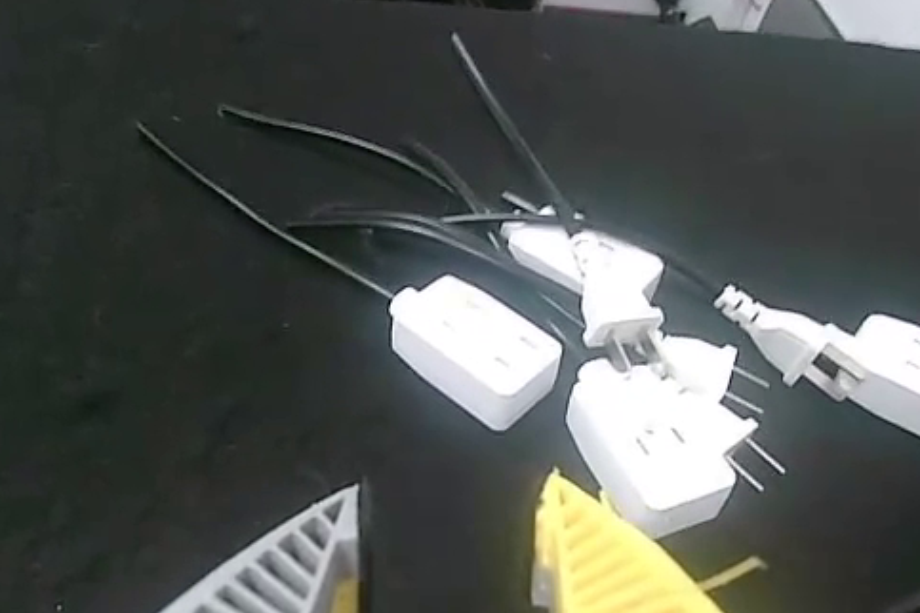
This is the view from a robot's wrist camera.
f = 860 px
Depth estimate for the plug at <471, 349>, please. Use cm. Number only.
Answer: 26.3
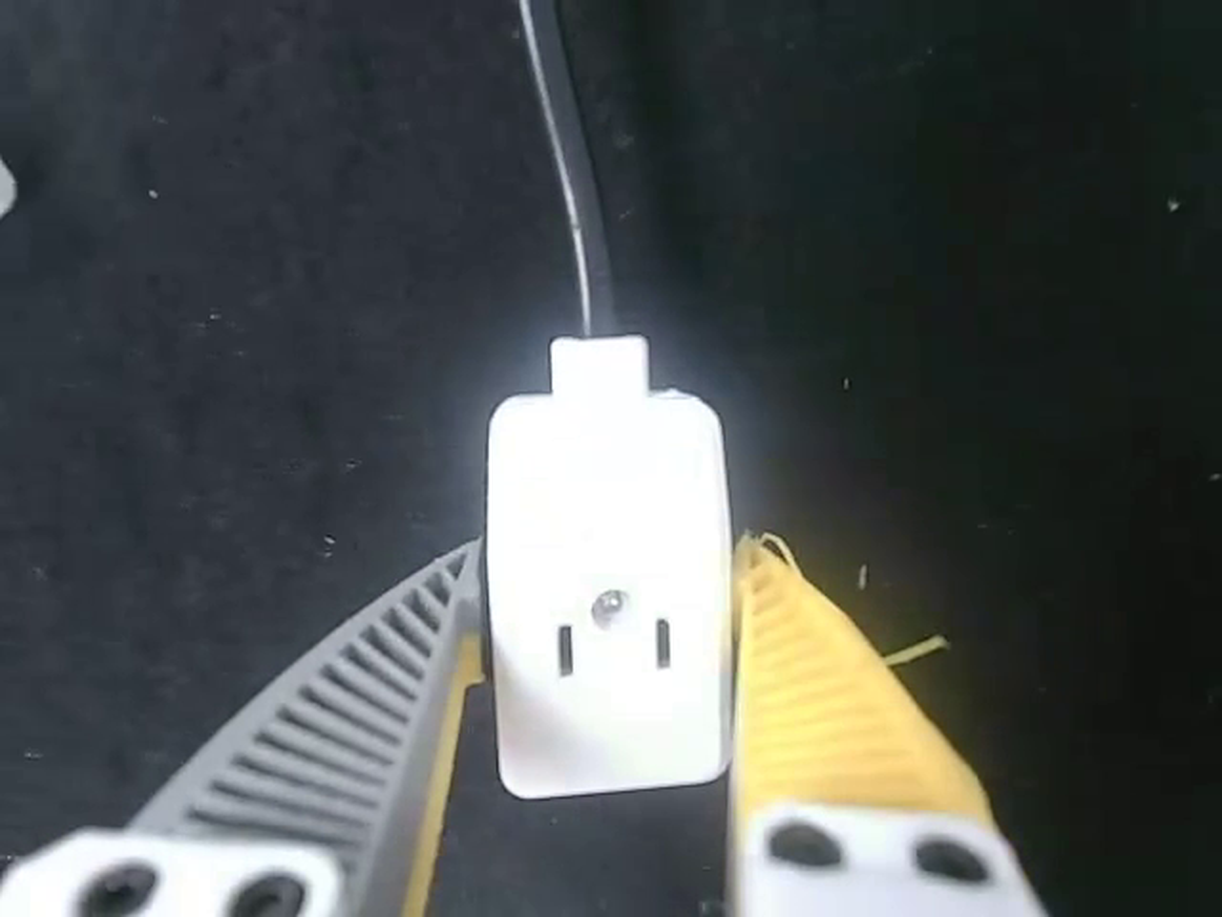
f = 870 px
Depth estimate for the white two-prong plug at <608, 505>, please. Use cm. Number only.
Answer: 10.9
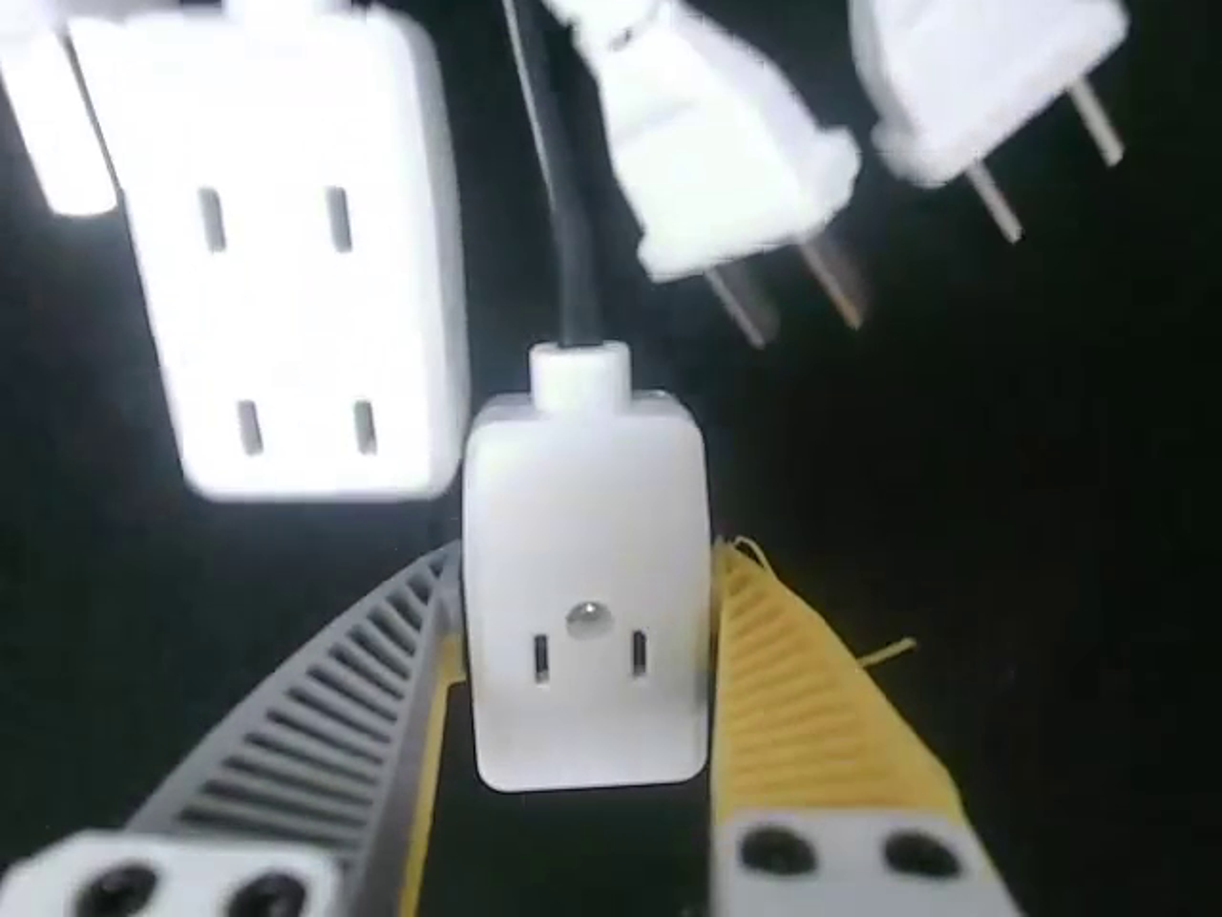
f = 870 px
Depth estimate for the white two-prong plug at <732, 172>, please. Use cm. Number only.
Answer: 8.1
